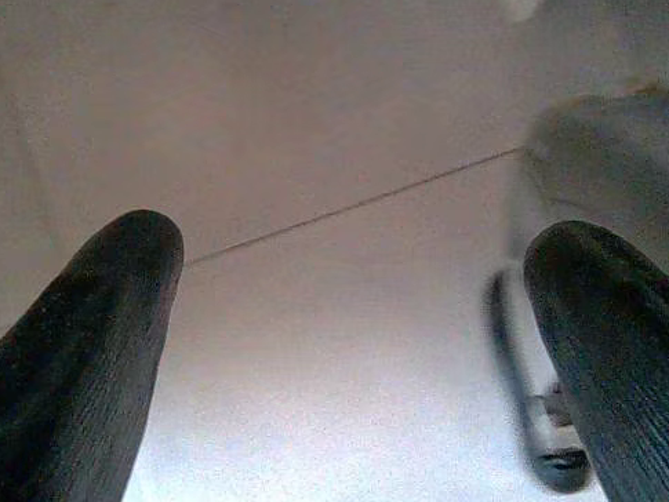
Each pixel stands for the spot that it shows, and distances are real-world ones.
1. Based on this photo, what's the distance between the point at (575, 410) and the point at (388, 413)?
49.0 centimetres.
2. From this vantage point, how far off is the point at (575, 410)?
8.8 centimetres.
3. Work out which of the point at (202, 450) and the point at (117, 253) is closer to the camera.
The point at (117, 253).
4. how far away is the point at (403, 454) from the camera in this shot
55.8 centimetres.
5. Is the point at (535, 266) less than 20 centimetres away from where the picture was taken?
Yep.
